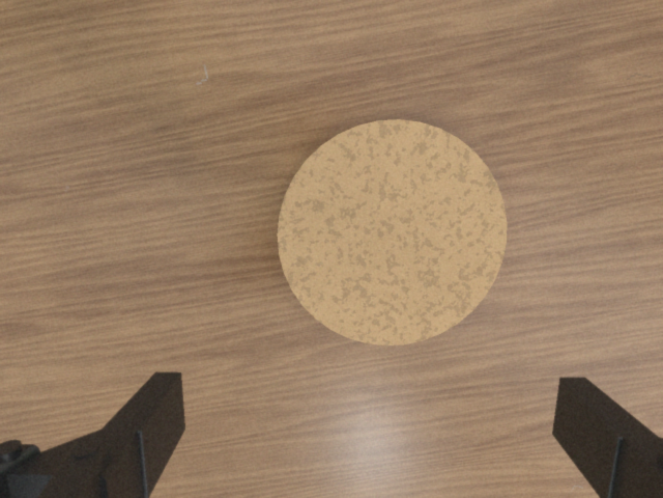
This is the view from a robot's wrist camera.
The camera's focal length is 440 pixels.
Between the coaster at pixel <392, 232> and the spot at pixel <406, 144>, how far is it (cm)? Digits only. 3.5
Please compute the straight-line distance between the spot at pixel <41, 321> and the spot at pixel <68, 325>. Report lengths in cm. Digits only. 1.2
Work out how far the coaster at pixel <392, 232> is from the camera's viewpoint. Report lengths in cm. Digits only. 17.8
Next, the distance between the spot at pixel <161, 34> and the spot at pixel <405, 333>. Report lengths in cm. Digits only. 15.1
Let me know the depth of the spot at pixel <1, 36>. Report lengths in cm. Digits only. 16.7
